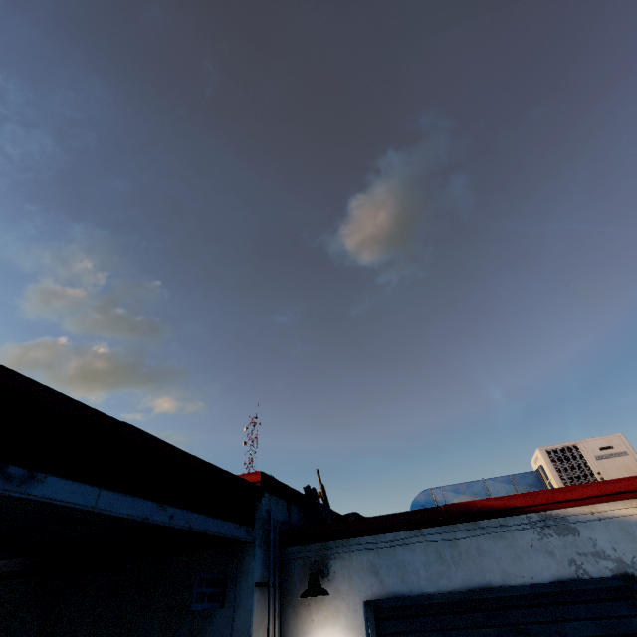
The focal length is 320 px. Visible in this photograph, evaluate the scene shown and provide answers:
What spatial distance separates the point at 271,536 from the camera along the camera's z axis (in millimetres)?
5293

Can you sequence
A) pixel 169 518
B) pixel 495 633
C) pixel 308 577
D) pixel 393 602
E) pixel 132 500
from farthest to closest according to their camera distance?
pixel 308 577 → pixel 393 602 → pixel 495 633 → pixel 169 518 → pixel 132 500

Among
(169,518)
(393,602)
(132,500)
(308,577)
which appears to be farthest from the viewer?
(308,577)

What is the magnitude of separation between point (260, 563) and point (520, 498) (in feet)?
13.6

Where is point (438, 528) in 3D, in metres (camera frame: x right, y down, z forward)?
(1.91, 3.33, 5.07)

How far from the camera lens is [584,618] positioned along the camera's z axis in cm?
411

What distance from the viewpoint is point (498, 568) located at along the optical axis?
455cm

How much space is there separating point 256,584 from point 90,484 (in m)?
3.25

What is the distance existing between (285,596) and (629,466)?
619cm

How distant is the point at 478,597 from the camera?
4523 millimetres

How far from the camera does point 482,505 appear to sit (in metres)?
4.98

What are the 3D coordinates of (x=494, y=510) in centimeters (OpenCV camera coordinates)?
(270, 294, 489)

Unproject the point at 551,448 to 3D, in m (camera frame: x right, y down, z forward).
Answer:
(4.36, 2.42, 5.95)

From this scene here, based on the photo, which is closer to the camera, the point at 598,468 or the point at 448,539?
the point at 448,539

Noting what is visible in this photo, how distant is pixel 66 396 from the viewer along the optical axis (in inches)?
112

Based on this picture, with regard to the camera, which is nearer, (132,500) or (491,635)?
(132,500)

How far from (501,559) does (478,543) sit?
32 centimetres

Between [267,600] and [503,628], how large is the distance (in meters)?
3.34

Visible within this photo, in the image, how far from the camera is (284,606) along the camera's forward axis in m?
5.14

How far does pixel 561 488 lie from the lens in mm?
4773

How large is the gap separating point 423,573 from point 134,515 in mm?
4210

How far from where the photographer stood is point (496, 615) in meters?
4.40
